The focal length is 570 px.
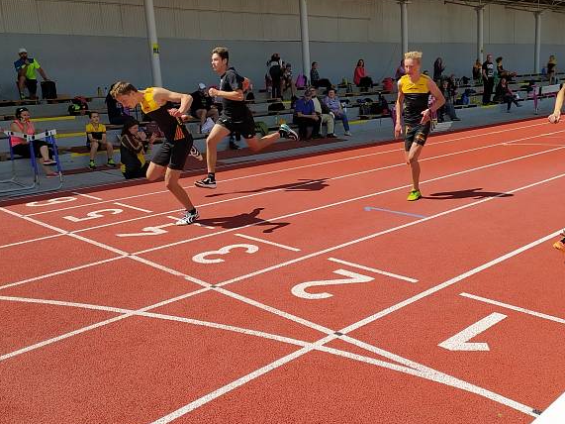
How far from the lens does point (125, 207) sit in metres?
9.45

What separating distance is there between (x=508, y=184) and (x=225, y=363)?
7.35 m

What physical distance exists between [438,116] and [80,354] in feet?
59.4

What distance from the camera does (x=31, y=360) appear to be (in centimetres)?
437

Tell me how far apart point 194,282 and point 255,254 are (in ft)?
3.36

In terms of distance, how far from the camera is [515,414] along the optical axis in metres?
3.21

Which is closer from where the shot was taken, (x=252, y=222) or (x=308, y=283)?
(x=308, y=283)

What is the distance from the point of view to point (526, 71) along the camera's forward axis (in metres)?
36.5

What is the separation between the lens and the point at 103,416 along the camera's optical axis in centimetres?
356

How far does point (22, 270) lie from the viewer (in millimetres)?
6492

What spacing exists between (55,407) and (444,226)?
16.8ft

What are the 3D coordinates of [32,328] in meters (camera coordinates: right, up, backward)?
(-2.07, -0.96, -4.92)

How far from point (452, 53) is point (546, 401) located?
102ft

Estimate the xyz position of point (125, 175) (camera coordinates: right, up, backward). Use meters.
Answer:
(-3.26, 0.76, -12.07)

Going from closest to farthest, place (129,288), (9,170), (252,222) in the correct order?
(129,288) → (252,222) → (9,170)

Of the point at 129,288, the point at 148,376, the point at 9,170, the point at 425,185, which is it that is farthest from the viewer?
the point at 9,170

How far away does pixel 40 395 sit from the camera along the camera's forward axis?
386 cm

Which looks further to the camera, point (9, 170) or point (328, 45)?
point (328, 45)

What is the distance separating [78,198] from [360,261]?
6.31 metres

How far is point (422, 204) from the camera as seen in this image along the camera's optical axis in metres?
8.56

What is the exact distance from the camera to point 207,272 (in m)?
5.97

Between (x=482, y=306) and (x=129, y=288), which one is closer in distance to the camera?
(x=482, y=306)

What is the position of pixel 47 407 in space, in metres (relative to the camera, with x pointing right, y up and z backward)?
(-1.46, -1.22, -3.71)
